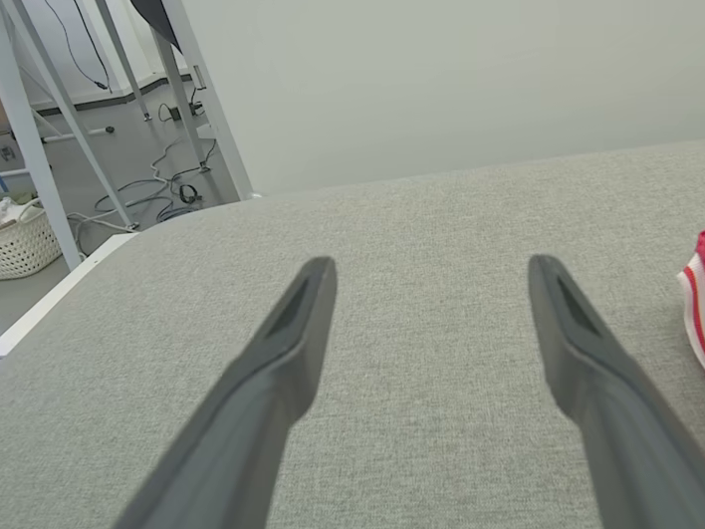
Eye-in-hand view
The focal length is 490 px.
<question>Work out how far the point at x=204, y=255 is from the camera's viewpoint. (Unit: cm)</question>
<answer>44.9 centimetres</answer>
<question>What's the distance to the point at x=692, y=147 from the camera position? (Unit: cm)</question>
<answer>41.3 centimetres</answer>
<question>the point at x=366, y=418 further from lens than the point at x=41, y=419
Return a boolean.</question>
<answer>false</answer>
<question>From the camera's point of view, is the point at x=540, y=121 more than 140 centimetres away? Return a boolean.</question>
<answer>false</answer>
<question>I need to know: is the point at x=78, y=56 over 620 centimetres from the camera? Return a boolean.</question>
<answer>false</answer>
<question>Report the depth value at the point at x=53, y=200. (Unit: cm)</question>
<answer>117.6 centimetres</answer>
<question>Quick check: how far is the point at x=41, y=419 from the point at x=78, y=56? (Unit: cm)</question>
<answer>291.0 centimetres</answer>
